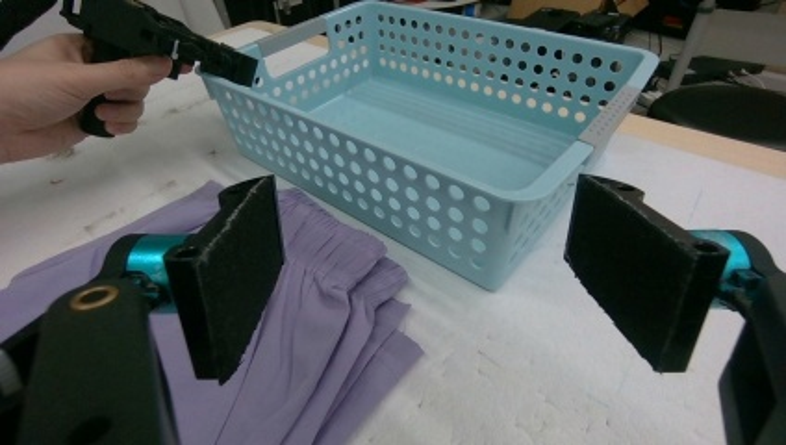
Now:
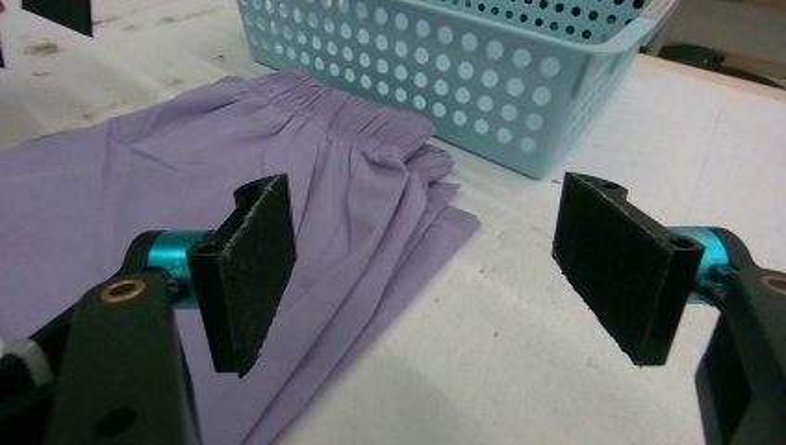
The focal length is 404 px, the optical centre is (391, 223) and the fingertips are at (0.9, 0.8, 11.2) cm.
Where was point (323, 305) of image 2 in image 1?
out of view
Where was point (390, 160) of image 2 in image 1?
[335, 292]
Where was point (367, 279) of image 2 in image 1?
[299, 428]
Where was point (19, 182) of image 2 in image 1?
[10, 322]
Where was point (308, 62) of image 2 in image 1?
[284, 164]
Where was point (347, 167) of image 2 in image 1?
[299, 295]
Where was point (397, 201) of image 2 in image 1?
[337, 338]
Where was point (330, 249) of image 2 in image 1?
[273, 389]
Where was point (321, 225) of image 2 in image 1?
[266, 364]
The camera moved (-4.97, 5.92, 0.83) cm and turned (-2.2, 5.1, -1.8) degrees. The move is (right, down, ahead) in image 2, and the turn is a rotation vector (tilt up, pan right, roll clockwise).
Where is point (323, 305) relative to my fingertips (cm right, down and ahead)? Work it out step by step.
Match in image 1: out of view, so can't triangulate
Estimated depth ~ 16.4 cm
Right of the camera = (x - centre x) * depth / focal length = (323 - 391) * 16.4 / 404 = -2.8 cm
Down from the camera = (y - centre y) * depth / focal length = (305 - 223) * 16.4 / 404 = 3.3 cm
From the fingertips = (right, down, depth) - fingertips = (-2.8, 3.3, 16.4) - (0.9, 0.8, 11.2) = (-3.7, 2.5, 5.2) cm
Would the fingertips close on that exact spot? no
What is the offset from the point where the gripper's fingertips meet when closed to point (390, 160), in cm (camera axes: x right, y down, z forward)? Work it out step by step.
Match in image 1: (335, 292)
Lens distortion: small
With the camera's turn undone = (335, 292) rotated by (2.2, -5.1, 1.8) degrees = (296, 275)
Shift in y = 275 - 160 = 115 px
Pixels from centre = 275 - 223 = 52 px
Depth = (focal length * move down - pixels from centre * move ahead) / shift = (404 * 5.92 - 52 * 0.83) / 115 = (2391.68 - 43.16) / 115 = 2348.52 / 115 = 20.4 cm
Right of the camera = (x - centre x) * depth / focal length = (390 - 391) * 20.4 / 404 = -0.1 cm
Down from the camera = (y - centre y) * depth / focal length = (160 - 223) * 20.4 / 404 = -3.2 cm
From the fingertips = (right, down, depth) - fingertips = (-0.1, -3.2, 20.4) - (0.9, 0.8, 11.2) = (-1.0, -4.0, 9.2) cm
Would the fingertips close on that exact spot? no
